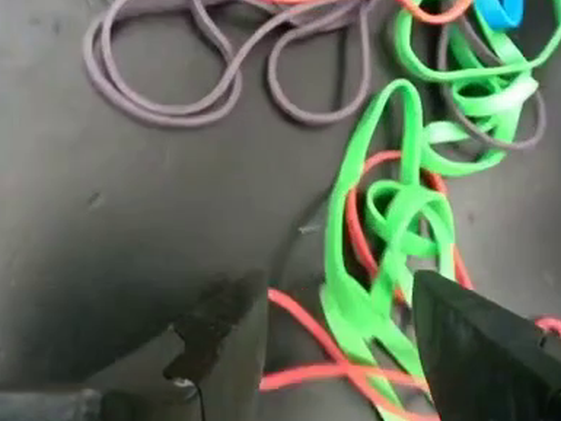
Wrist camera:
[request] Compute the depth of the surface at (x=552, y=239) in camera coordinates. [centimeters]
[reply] Around 17 centimeters.
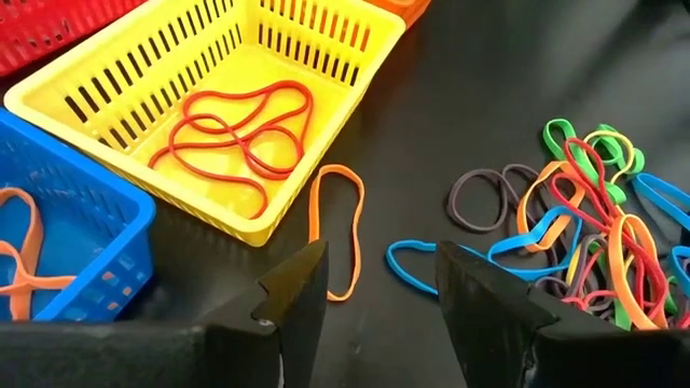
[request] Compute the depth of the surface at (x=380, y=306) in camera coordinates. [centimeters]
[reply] Around 17 centimeters.
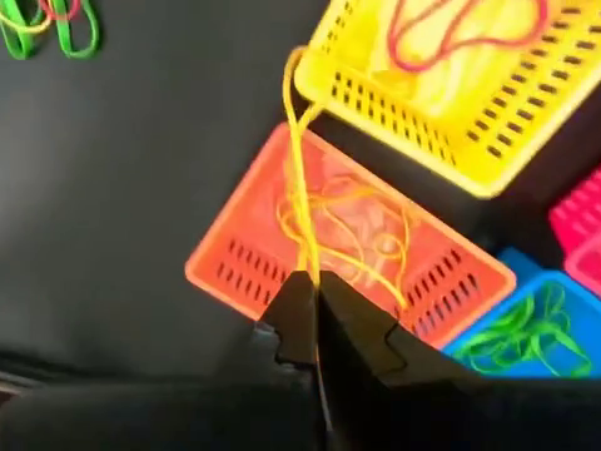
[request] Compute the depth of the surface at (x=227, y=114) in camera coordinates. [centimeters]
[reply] Around 25 centimeters.
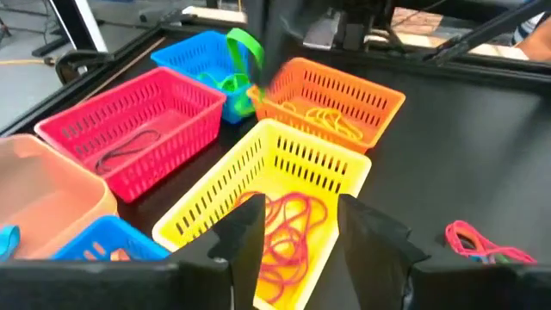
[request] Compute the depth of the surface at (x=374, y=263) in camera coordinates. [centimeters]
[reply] Around 7 centimeters.
